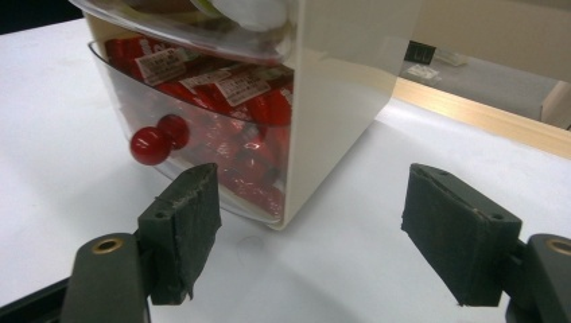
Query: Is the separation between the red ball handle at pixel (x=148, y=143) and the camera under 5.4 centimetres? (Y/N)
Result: N
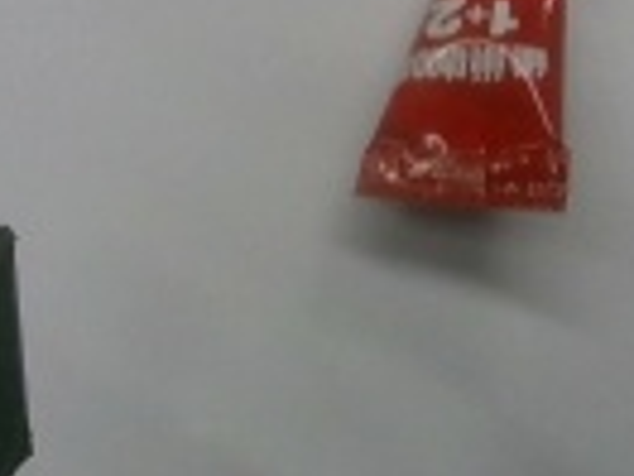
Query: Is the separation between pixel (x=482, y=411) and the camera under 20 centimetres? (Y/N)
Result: Y
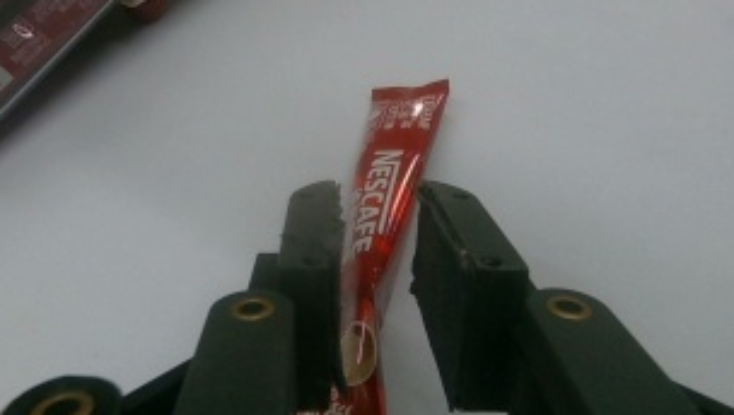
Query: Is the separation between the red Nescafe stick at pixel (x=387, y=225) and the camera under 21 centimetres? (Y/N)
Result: Y
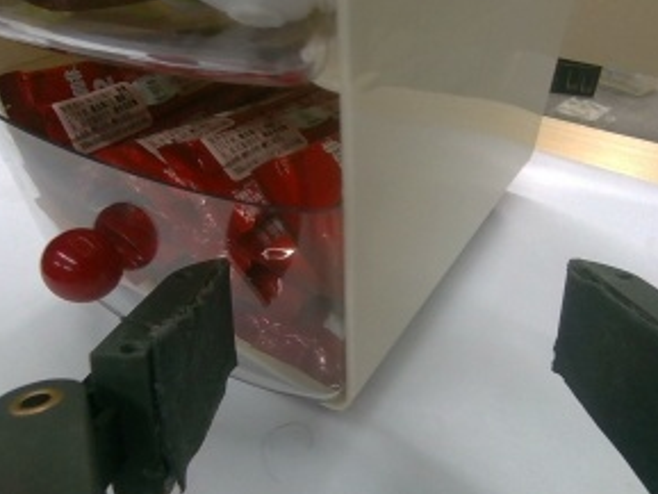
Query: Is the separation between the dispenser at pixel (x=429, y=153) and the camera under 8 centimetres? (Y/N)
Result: N
